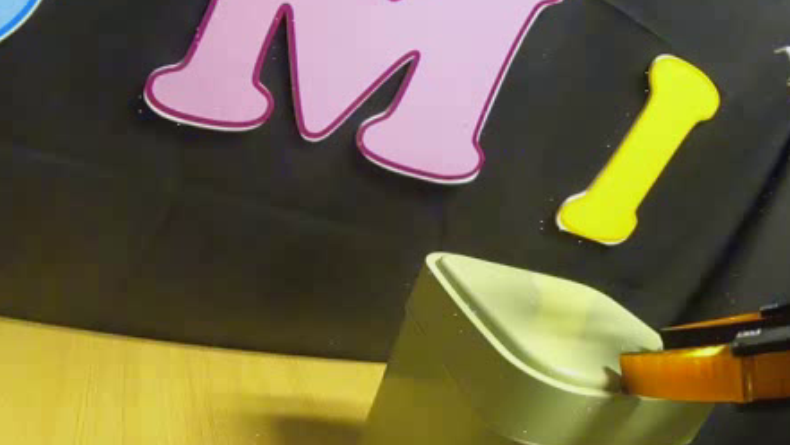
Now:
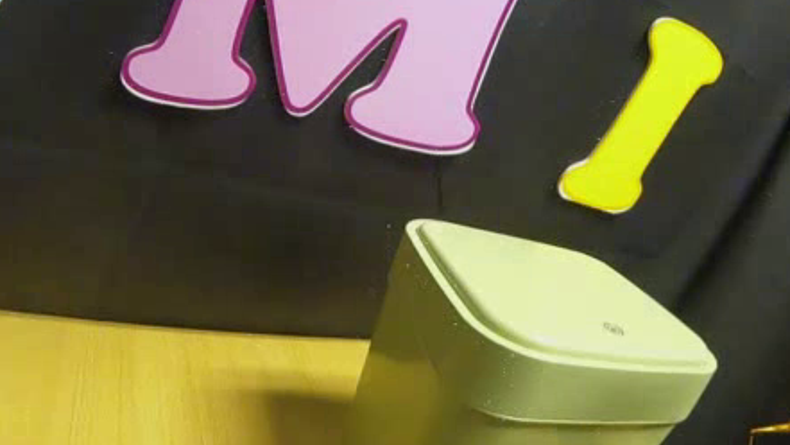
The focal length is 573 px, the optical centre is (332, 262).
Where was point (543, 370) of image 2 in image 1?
[562, 397]
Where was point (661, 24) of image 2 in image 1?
[662, 60]
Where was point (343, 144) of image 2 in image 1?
[353, 170]
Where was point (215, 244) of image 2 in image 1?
[225, 263]
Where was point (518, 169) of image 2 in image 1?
[519, 199]
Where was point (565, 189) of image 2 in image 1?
[563, 220]
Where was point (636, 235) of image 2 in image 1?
[630, 267]
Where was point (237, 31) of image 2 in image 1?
[259, 56]
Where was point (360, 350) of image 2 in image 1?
[374, 373]
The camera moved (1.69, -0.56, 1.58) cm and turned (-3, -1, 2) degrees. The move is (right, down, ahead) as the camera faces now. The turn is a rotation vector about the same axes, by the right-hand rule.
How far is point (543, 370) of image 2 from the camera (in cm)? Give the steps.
In image 1: (562, 397)
Lens distortion: too large to triangulate
Depth ~ 27.3 cm
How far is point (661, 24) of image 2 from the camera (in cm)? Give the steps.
In image 1: (662, 60)
Lens distortion: too large to triangulate
Depth ~ 52.6 cm
